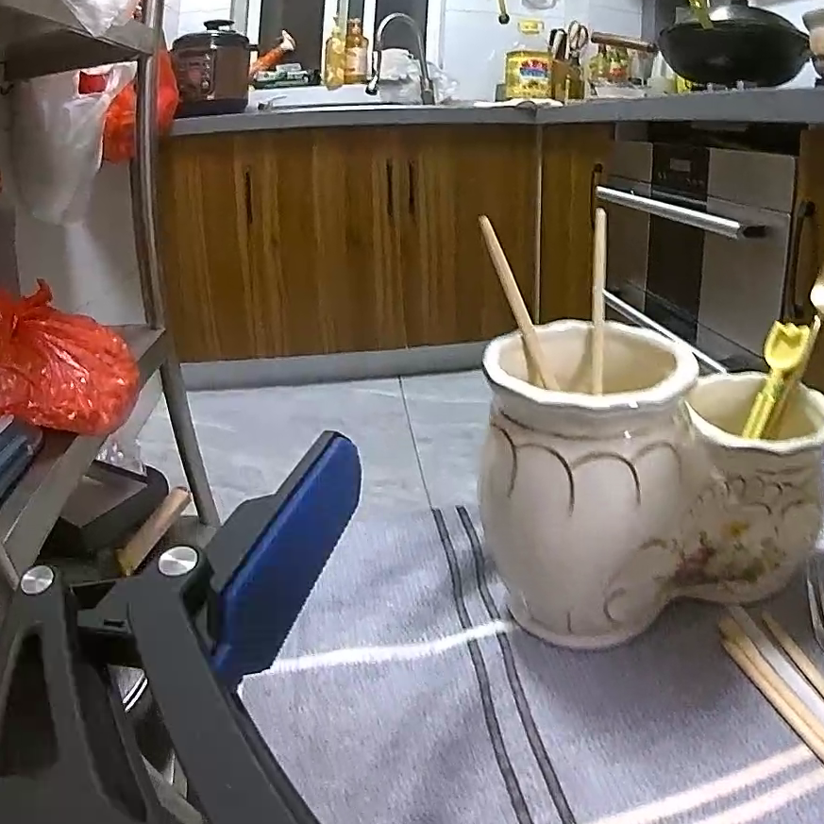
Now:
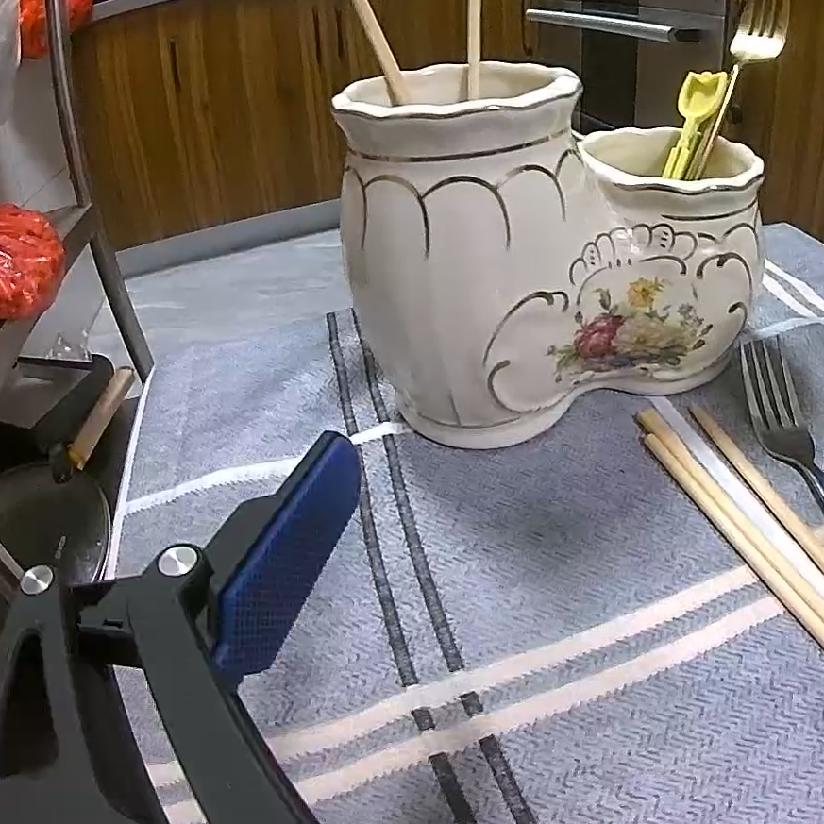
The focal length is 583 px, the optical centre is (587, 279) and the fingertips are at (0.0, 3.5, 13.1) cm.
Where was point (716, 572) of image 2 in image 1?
[780, 751]
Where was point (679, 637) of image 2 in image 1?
[749, 800]
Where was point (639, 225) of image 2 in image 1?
[736, 478]
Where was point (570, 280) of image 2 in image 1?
[680, 528]
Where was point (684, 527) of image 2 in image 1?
[756, 716]
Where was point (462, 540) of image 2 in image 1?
[571, 724]
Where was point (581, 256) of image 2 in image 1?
[690, 508]
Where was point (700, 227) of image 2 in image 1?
[785, 478]
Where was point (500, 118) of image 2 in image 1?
[640, 412]
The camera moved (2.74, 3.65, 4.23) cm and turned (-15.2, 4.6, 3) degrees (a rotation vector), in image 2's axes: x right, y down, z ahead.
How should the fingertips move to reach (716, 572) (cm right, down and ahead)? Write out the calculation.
Same point in image 1: (780, 751)
Lens distortion: too large to triangulate
Depth by eye ~ 16.8 cm
Right of the camera ~ 4.2 cm
Down from the camera ~ 9.5 cm
From the fingertips = (right, down, depth) - fingertips = (4.2, 9.5, 16.8) - (0.0, 3.5, 13.1) = (4.2, 6.0, 3.7) cm
Would the fingertips close on that exact spot? no
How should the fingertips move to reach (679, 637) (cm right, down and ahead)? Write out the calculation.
Same point in image 1: (749, 800)
Lens distortion: too large to triangulate
Depth by eye ~ 14.7 cm
Right of the camera ~ 2.7 cm
Down from the camera ~ 10.6 cm
From the fingertips = (right, down, depth) - fingertips = (2.7, 10.6, 14.7) - (0.0, 3.5, 13.1) = (2.7, 7.1, 1.6) cm
Would the fingertips close on that exact spot? no
